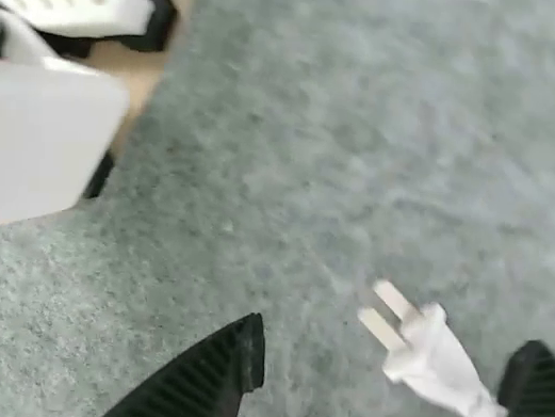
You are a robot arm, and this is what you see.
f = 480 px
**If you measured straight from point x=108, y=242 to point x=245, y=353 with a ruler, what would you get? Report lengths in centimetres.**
7.9 cm or so.

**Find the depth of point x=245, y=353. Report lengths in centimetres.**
Approximately 11.6 cm.

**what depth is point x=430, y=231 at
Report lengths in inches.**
Depth: 5.5 in.

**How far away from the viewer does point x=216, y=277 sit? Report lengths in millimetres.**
162 mm.

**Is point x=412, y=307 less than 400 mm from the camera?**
Yep.

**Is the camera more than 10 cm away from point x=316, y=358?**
Yep.

